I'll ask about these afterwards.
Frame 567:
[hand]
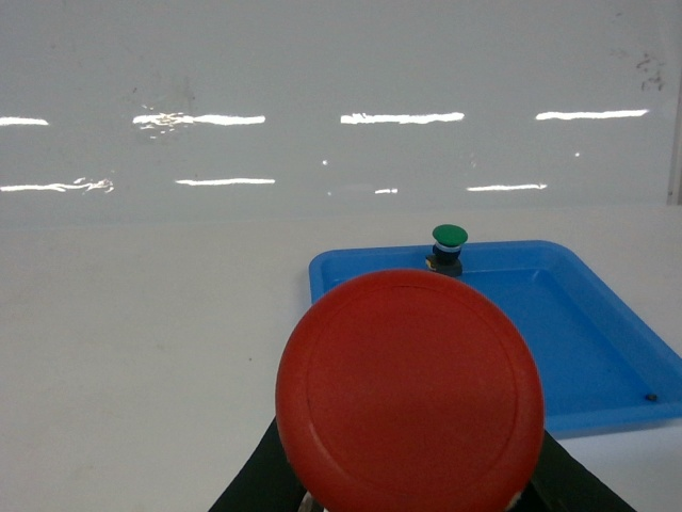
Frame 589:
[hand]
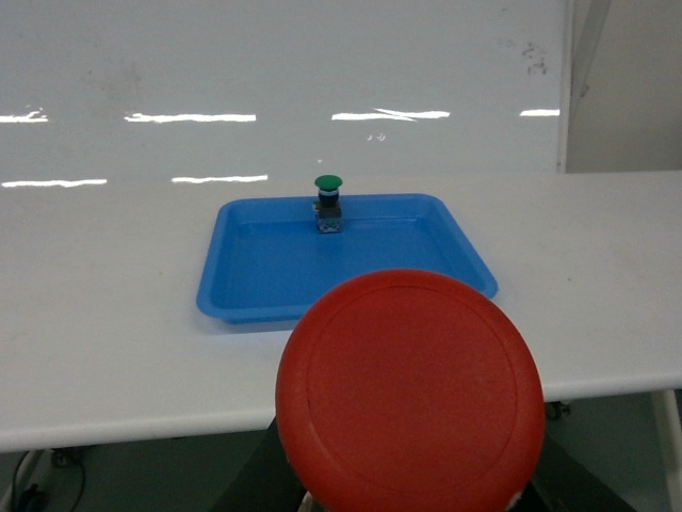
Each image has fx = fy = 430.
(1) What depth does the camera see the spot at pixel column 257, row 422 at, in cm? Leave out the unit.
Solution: 37.1
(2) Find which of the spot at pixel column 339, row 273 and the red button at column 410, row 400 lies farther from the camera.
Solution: spot at pixel column 339, row 273
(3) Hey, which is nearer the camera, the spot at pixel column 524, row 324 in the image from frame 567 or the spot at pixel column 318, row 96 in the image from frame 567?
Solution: spot at pixel column 524, row 324 in the image from frame 567
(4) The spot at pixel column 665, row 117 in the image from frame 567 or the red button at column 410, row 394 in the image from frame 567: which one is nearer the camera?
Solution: red button at column 410, row 394 in the image from frame 567
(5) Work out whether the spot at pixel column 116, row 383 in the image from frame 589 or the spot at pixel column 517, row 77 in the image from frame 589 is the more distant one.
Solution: spot at pixel column 517, row 77 in the image from frame 589
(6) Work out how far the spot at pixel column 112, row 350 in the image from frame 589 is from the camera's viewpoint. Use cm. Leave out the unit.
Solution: 42.4
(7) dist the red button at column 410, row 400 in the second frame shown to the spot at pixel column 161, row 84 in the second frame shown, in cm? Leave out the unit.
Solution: 79.9
